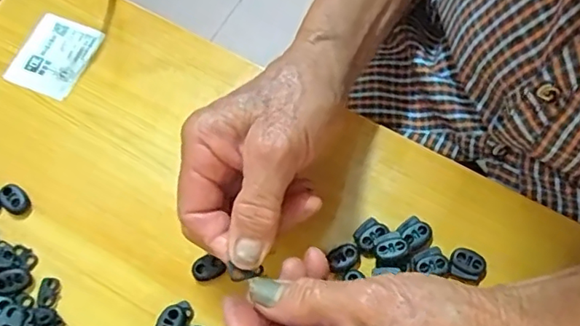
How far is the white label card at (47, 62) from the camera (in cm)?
38.4
